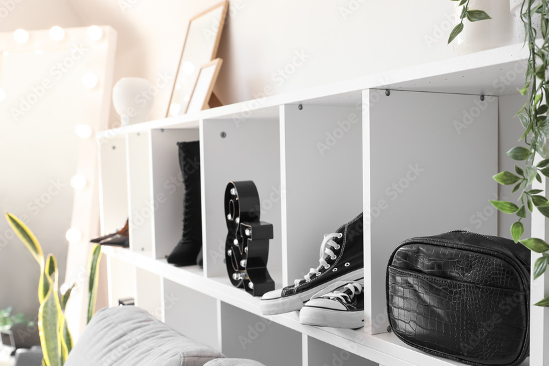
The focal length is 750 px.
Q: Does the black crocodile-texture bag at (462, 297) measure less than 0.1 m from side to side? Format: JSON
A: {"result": false}
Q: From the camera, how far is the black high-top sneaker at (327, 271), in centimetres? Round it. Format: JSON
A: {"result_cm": 128}
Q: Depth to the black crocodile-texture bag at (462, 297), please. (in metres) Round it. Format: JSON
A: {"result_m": 1.02}
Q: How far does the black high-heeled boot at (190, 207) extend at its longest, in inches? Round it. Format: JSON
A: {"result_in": 12}
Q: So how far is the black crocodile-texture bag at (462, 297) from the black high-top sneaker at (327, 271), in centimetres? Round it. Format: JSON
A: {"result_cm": 31}
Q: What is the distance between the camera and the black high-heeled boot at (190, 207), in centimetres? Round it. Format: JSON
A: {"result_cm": 184}
